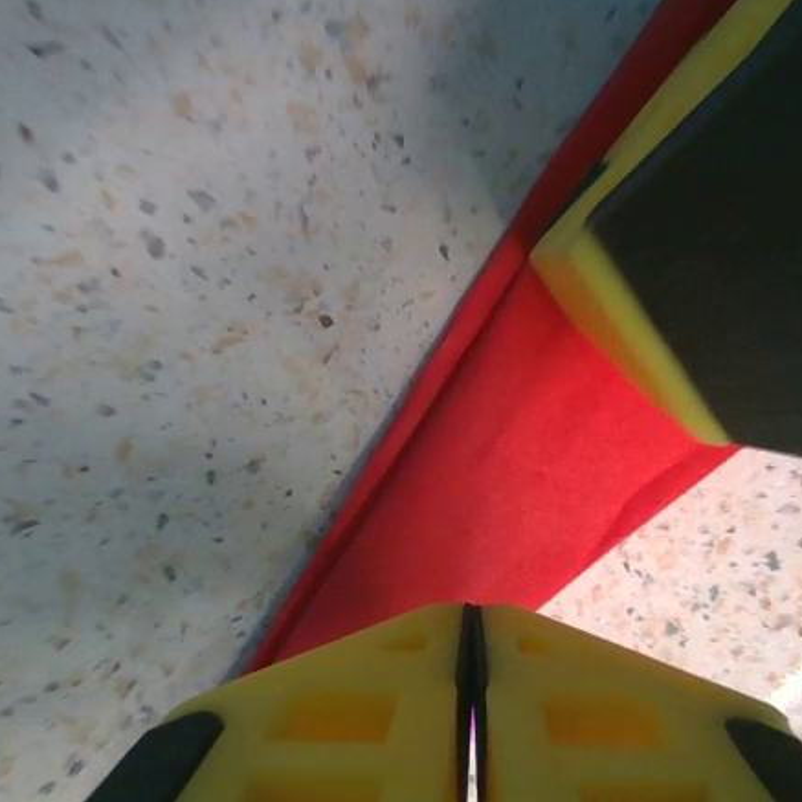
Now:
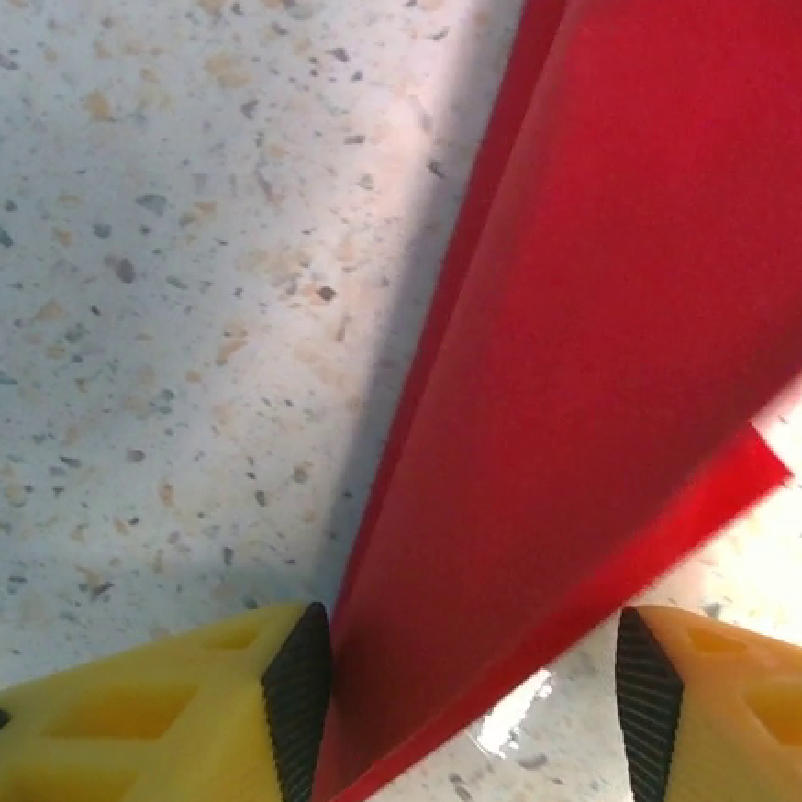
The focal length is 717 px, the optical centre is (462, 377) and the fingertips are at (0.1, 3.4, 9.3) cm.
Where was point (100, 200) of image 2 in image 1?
[154, 181]
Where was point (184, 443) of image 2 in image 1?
[157, 410]
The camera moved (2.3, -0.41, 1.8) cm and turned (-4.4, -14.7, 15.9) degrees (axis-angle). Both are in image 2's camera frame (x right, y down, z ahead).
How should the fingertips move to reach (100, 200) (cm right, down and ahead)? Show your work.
Same point in image 1: (154, 181)
Lens distortion: small
With the camera's turn undone = (154, 181) rotated by (4.4, 14.7, -15.9) degrees = (303, 202)
Parallax in x = 303 - 100 = 203 px
Pixels from centre = 303 - 462 = -159 px
Depth = (focal length * move right - pixels from centre * move ahead) / parallax = (717 * 2.3 - (-159) * 1.8) / 203 = (1649.1 - (-286.2)) / 203 = 1935.3 / 203 = 9.5 cm
Right of the camera = (x - centre x) * depth / focal length = (100 - 462) * 9.5 / 717 = -4.8 cm
Down from the camera = (y - centre y) * depth / focal length = (200 - 377) * 9.5 / 717 = -2.3 cm
From the fingertips = (right, down, depth) - fingertips = (-4.8, -2.3, 9.5) - (0.1, 3.4, 9.3) = (-4.9, -5.7, 0.2) cm
Would the fingertips close on that exact spot? no
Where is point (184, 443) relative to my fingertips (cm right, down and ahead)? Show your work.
Same point in image 1: (157, 410)
Lens distortion: small
With the camera's turn undone = (157, 410) rotated by (4.4, 14.7, -15.9) degrees = (367, 407)
Parallax in x = 367 - 184 = 183 px
Pixels from centre = 367 - 462 = -95 px
Depth = (focal length * move right - pixels from centre * move ahead) / parallax = (717 * 2.3 - (-95) * 1.8) / 183 = (1649.1 - (-171)) / 183 = 1820.1 / 183 = 9.9 cm
Right of the camera = (x - centre x) * depth / focal length = (184 - 462) * 9.9 / 717 = -3.8 cm
Down from the camera = (y - centre y) * depth / focal length = (443 - 377) * 9.9 / 717 = 0.9 cm
From the fingertips = (right, down, depth) - fingertips = (-3.8, 0.9, 9.9) - (0.1, 3.4, 9.3) = (-3.9, -2.5, 0.6) cm
Would the fingertips close on that exact spot? no
